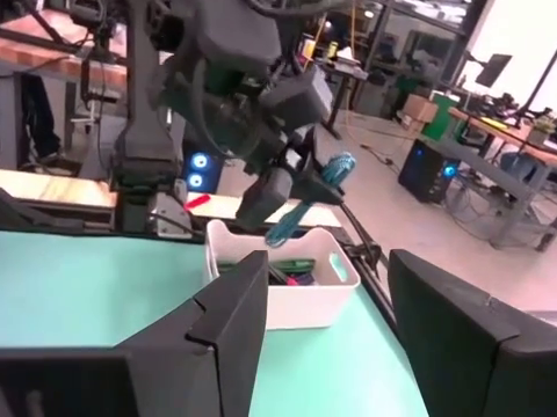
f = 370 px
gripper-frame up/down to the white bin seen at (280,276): down: 9.0 inches
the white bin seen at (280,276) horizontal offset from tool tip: left: 1.6 inches
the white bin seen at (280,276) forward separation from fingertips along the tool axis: 14.6 inches
